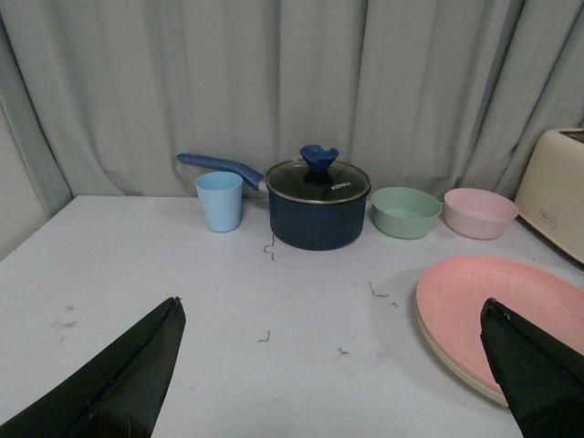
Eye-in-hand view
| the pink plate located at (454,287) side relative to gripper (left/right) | right |
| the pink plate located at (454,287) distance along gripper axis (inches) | 11.5 |
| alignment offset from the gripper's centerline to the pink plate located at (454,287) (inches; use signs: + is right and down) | (8.1, 9.5) |
